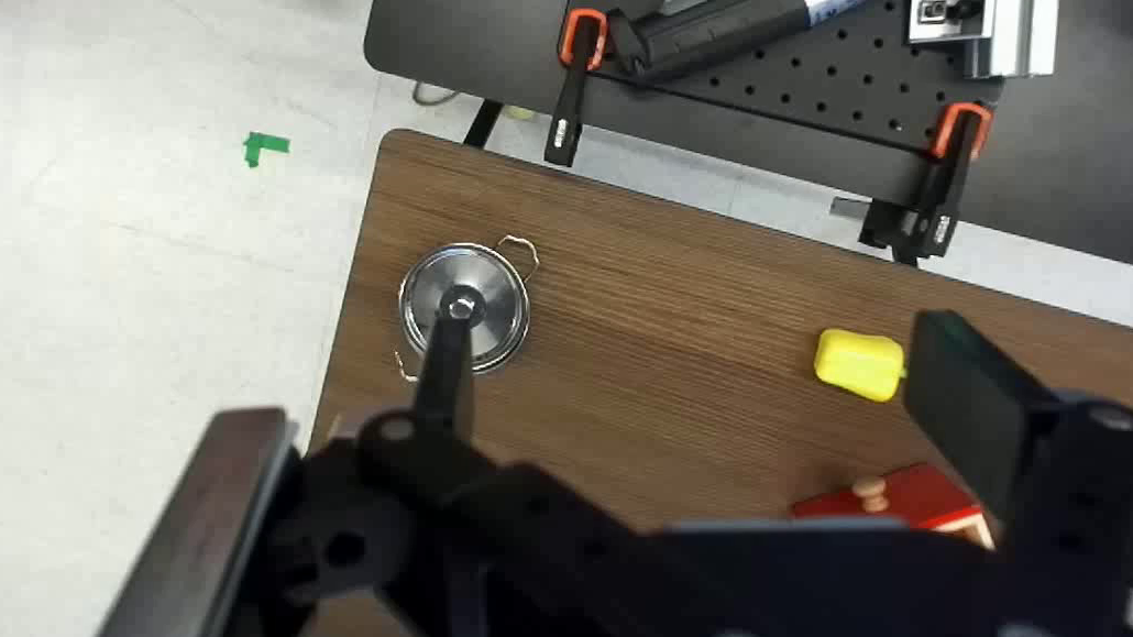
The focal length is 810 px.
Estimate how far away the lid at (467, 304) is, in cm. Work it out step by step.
Real size ≈ 10.6 cm
Edges: (402, 282), (527, 325)
Apparent size = sqrt((527 - 402)^2 + (325 - 282)^2) = 132 px
Depth = focal length * real size / apparent size = 810 * 10.6 / 132 = 65.0 cm
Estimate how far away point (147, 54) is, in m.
1.41
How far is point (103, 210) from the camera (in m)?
1.45
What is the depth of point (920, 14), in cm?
57.0
